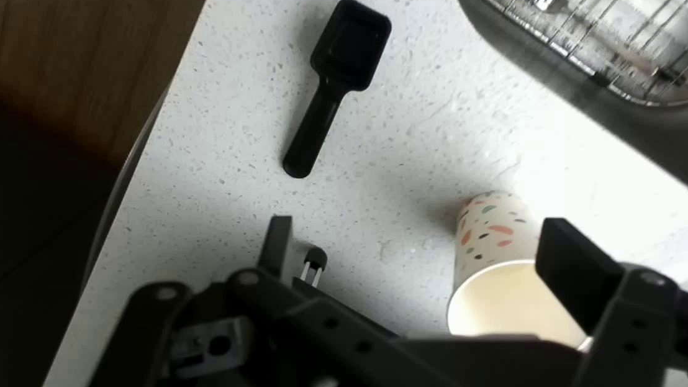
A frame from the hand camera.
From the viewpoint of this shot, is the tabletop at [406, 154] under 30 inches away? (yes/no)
Yes.
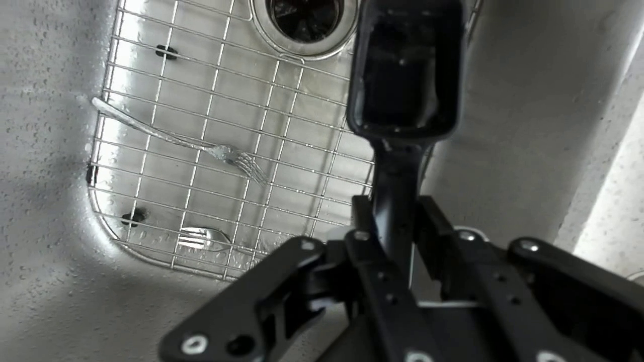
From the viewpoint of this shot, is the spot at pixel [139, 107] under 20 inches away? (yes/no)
Yes.
